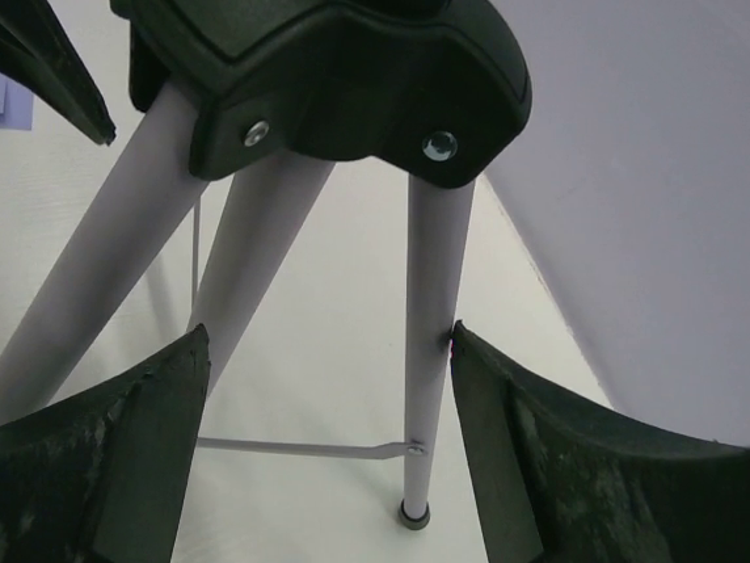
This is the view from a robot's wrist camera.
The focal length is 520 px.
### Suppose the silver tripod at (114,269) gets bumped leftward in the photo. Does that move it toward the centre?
no

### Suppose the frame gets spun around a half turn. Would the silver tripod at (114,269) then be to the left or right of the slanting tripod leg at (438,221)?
right

